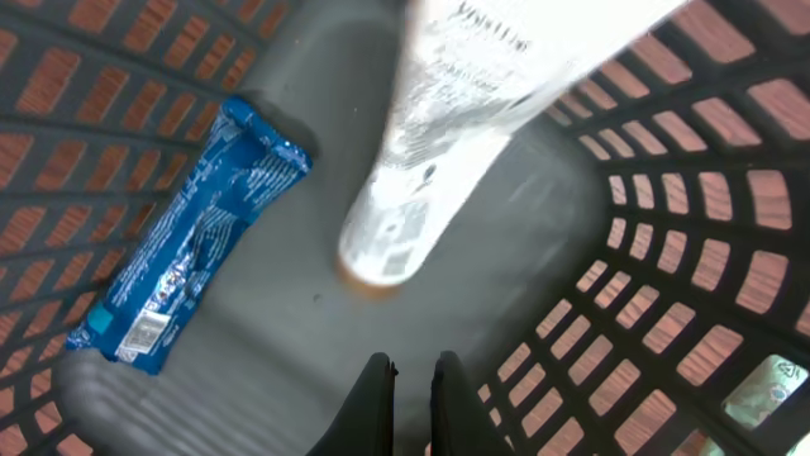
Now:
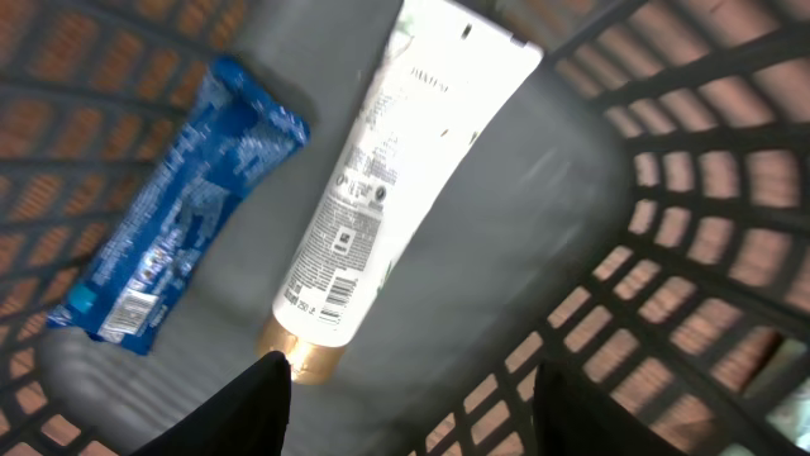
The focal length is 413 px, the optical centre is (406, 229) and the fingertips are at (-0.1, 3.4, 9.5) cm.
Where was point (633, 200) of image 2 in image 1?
[609, 218]
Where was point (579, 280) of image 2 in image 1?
[563, 293]
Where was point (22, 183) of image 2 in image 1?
[55, 212]
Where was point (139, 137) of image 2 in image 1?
[157, 170]
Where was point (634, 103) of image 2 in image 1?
[602, 131]
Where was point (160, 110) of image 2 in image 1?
[176, 146]
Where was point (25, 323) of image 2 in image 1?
[47, 345]
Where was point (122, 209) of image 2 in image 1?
[138, 236]
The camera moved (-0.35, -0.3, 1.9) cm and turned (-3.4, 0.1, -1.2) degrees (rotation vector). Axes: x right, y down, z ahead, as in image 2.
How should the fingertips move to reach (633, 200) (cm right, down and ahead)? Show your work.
Match in image 1: (609, 218)
Lens distortion: small
With the camera's turn undone = (609, 218) rotated by (3.4, -0.1, 1.2) degrees = (609, 198)
Shift in x = 609 - 633 = -24 px
Pixels from centre = 609 - 406 = 203 px
Depth = (focal length × move right - pixels from centre × move ahead) / shift = (413 × (-0.35) - 203 × 1.9) / (-24) = (-144.55 - 385.7) / (-24) = -530.25 / (-24) = 22.1 cm
Right of the camera ≈ 12.3 cm
Down from the camera ≈ -1.6 cm
Offset = (right, down, depth) - fingertips = (12.3, -1.6, 22.1) - (-0.1, 3.4, 9.5) = (12.4, -5.0, 12.6) cm
Would closing now pinch that exact spot? no
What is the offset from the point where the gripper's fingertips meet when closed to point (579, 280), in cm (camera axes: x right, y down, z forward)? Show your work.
Match in image 1: (563, 293)
Lens distortion: small
With the camera's turn undone = (563, 293) rotated by (3.4, -0.1, 1.2) degrees = (560, 271)
Shift in x = 560 - 579 = -19 px
Pixels from centre = 560 - 406 = 154 px
Depth = (focal length × move right - pixels from centre × move ahead) / shift = (413 × (-0.35) - 154 × 1.9) / (-19) = (-144.55 - 292.6) / (-19) = -437.15 / (-19) = 23.0 cm
Right of the camera = (x - centre x) × depth / focal length = (579 - 406) × 23.0 / 413 = 9.6 cm
Down from the camera = (y - centre y) × depth / focal length = (280 - 229) × 23.0 / 413 = 2.8 cm
Offset = (right, down, depth) - fingertips = (9.6, 2.8, 23.0) - (-0.1, 3.4, 9.5) = (9.7, -0.6, 13.5) cm
Would closing now pinch that exact spot? no
